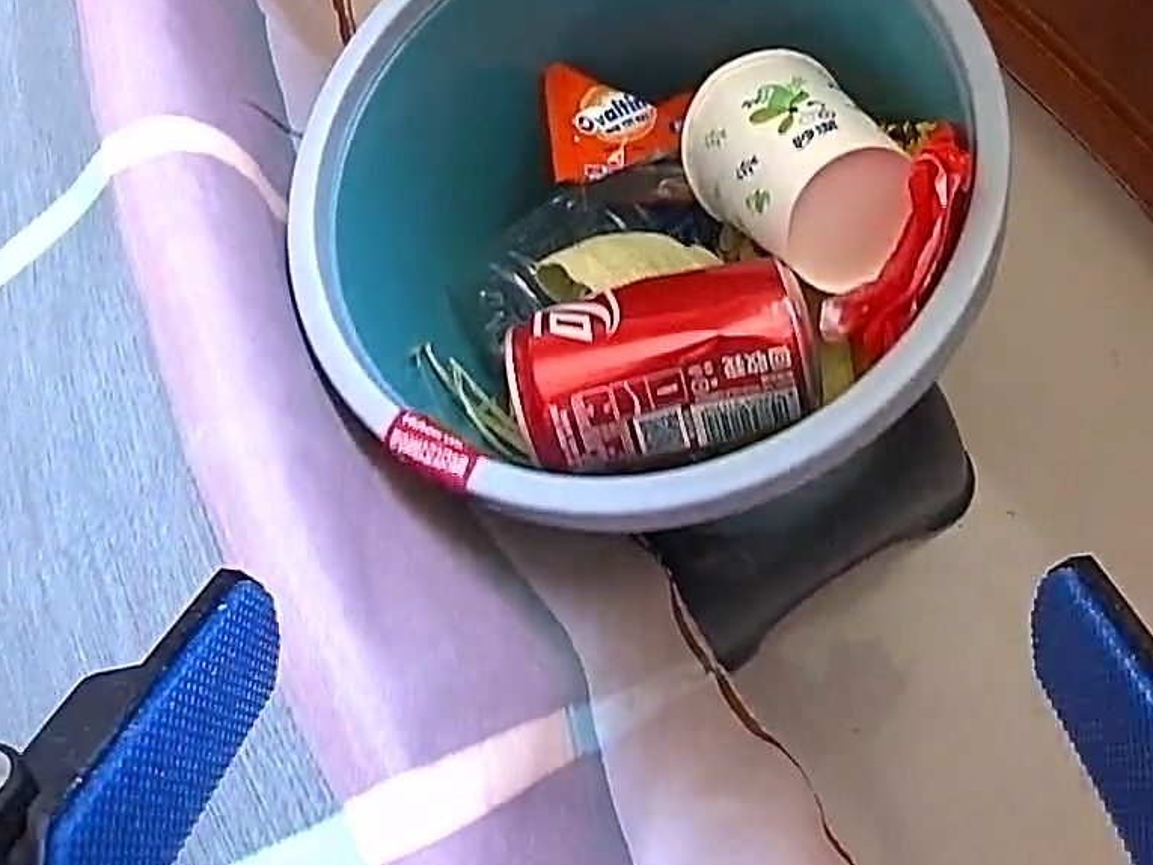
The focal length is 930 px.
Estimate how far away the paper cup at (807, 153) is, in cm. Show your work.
Physical span ≈ 5.8 cm
Edges: (748, 234), (849, 97)
Apparent span = sqrt((849 - 748)^2 + (234 - 97)^2) = 170 px
Depth = focal length * physical span / apparent span = 930 * 5.8 / 170 = 31.7 cm
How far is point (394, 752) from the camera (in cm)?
17.9
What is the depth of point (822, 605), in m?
0.631
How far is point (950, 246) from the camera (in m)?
0.244
